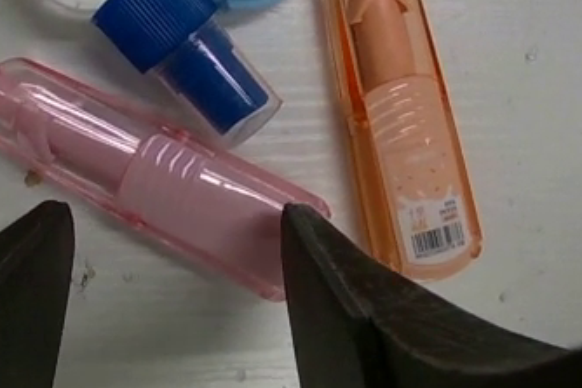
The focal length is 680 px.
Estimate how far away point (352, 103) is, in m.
0.163
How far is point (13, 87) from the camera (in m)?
0.149
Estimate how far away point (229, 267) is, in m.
0.158
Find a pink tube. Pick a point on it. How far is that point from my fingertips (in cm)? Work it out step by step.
Where the fingertips would meet: at (174, 216), depth ≈ 14.9 cm
Pink tube: at (203, 200), depth ≈ 15.4 cm
Ahead = object depth − fingertip depth = 15.4 − 14.9 = 0.5 cm
Right of the fingertips ≈ 0.6 cm
Down from the fingertips ≈ -0.3 cm
Distance = √(ahead² + right² + down²) = √(0.5² + 0.6² + (-0.3)²) = 0.8 cm
